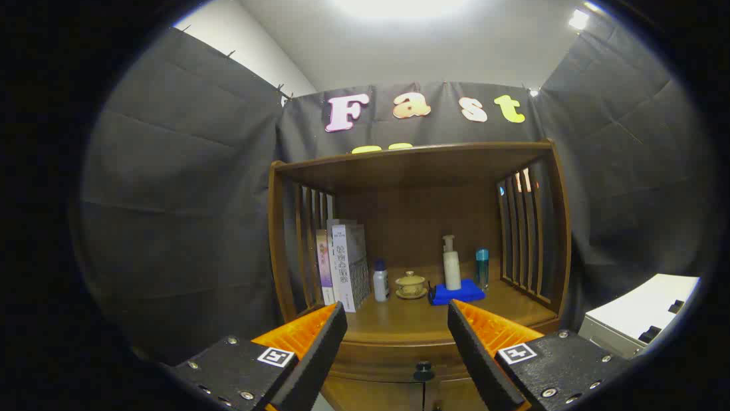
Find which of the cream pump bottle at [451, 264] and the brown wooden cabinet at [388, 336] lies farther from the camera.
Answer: My answer is the cream pump bottle.
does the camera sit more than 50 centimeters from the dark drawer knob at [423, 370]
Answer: no
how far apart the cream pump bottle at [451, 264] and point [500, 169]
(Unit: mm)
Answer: The distance is about 317 millimeters.
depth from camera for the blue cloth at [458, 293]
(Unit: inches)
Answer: Maybe 18.8 inches.
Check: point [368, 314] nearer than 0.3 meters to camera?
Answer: no
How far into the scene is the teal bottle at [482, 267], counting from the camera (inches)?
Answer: 20.0 inches or so.
